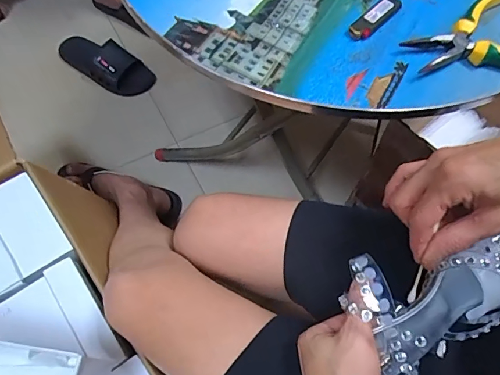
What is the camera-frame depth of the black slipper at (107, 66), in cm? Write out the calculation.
Edges: (68, 37), (148, 90)
Real size parallel to the image plane ≈ 22.6 cm
Size in the image = √((148 - 68)² + (90 - 37)²) = 96 px
Focal length ≈ 410 px
Depth = focal length × real size / size in the image = 410 × 22.6 / 96 = 96.5 cm
